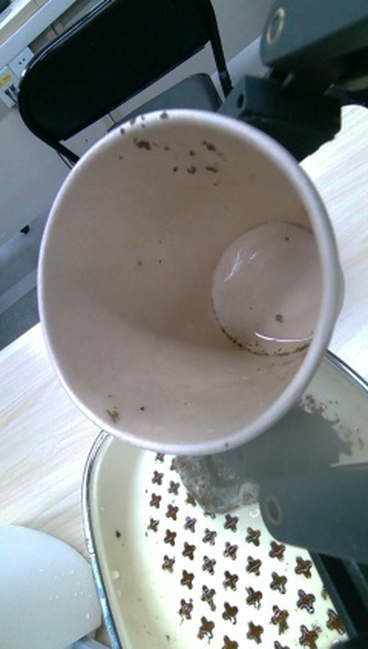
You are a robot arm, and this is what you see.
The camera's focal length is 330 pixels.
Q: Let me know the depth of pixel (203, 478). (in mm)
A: 167
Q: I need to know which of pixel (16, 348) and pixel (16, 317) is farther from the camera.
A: pixel (16, 317)
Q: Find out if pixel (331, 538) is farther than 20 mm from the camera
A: yes
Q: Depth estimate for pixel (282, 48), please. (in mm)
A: 61
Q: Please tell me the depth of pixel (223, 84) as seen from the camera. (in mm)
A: 788
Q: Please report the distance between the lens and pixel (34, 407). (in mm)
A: 388
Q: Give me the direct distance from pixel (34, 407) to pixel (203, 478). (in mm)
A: 289
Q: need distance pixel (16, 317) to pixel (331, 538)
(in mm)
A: 1729
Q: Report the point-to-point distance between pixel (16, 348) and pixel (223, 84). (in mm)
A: 764
